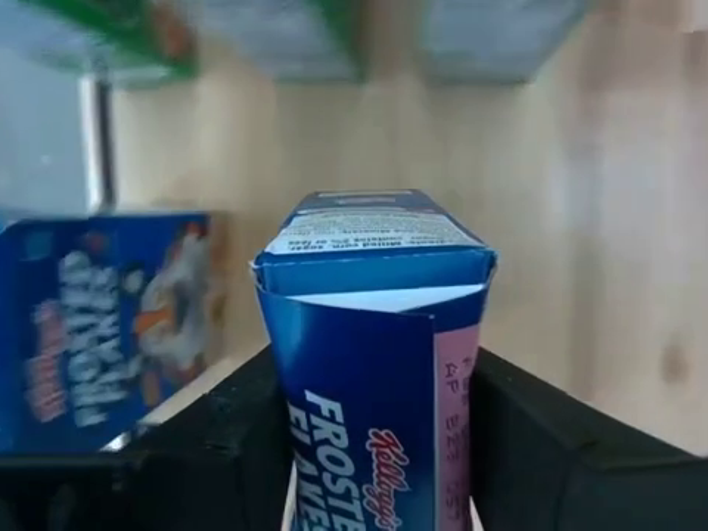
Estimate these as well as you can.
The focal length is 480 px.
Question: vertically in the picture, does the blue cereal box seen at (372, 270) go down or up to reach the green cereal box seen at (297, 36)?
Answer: up

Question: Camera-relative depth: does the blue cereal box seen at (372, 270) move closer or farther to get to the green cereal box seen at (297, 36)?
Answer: farther

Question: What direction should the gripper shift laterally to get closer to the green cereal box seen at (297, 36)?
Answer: left

